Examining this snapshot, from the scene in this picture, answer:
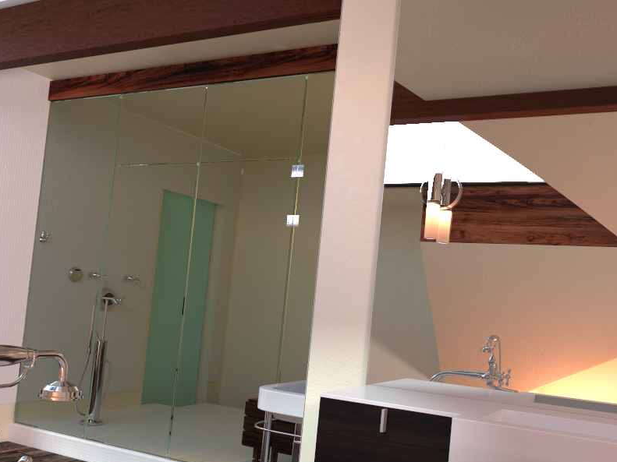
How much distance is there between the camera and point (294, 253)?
3.74 m

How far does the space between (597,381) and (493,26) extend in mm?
1167

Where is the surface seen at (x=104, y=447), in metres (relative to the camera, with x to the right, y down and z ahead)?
(-1.26, 1.34, 4.16)

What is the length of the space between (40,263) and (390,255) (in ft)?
10.3

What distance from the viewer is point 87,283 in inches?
174

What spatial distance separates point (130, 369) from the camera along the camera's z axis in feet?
13.7

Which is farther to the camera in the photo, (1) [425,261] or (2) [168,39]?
(2) [168,39]

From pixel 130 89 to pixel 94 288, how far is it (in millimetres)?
1301

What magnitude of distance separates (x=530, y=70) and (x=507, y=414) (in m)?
1.07

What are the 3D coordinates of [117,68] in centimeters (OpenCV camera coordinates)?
(-124, -106, 453)

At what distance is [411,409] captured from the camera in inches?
73.5

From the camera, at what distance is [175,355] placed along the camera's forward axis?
4022 mm

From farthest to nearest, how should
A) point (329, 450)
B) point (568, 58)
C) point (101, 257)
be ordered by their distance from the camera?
point (101, 257), point (568, 58), point (329, 450)

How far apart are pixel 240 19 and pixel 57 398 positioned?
2.13 metres

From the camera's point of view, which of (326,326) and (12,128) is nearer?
(326,326)

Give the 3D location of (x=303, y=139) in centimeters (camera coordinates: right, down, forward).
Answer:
(-3, -50, 383)

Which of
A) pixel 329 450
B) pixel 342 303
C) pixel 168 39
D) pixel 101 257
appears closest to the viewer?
pixel 329 450

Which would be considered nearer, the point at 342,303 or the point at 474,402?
the point at 474,402

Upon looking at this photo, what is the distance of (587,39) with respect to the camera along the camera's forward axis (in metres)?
2.18

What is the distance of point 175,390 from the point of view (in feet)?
13.1

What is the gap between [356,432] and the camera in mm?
1935

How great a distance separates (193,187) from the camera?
413 cm

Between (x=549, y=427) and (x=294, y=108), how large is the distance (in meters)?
2.44
